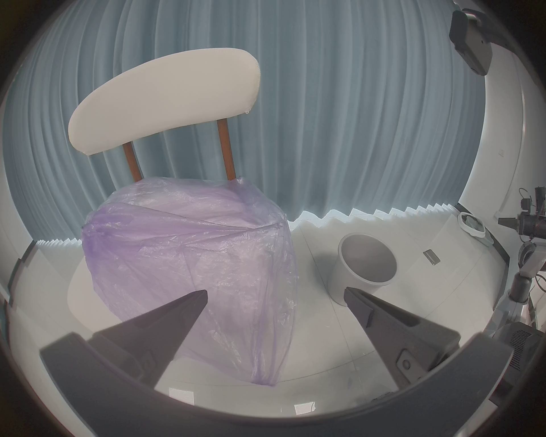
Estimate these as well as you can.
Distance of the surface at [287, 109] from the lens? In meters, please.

0.574 meters

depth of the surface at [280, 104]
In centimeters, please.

56.4 centimeters

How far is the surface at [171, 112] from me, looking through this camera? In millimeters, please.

276 millimeters

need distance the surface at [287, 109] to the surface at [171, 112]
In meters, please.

0.496 meters

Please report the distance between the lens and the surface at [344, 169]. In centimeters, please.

80.1 centimeters

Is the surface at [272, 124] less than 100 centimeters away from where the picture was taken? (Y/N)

Y

